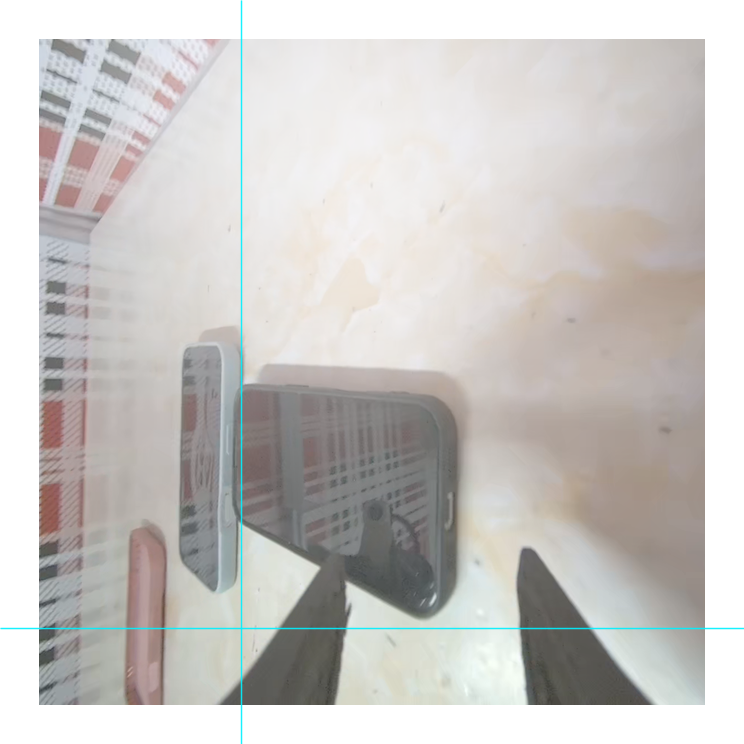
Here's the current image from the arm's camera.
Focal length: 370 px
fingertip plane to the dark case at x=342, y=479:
0.060 meters.
